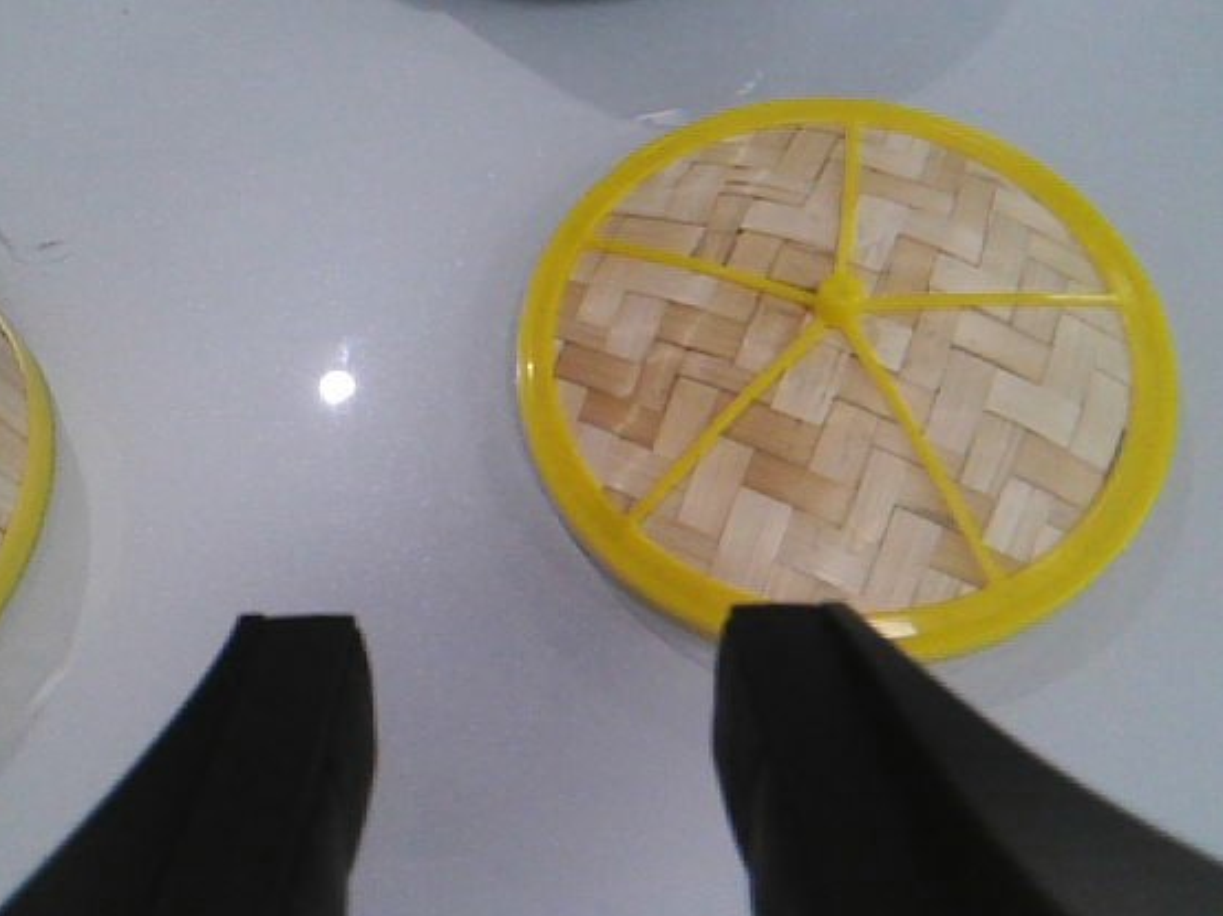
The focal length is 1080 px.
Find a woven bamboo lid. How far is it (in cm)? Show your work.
Pixel: (844, 356)
Endpoints: (519, 339), (1173, 406)
Apparent size = √((1173 − 519)² + (406 − 339)²) = 657 px
Real size ≈ 21.9 cm
Depth = focal length × real size ÷ apparent size = 1080 × 21.9 ÷ 657 = 36.0 cm
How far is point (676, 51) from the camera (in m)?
0.48
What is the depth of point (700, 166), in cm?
41.8
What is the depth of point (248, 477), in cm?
40.9
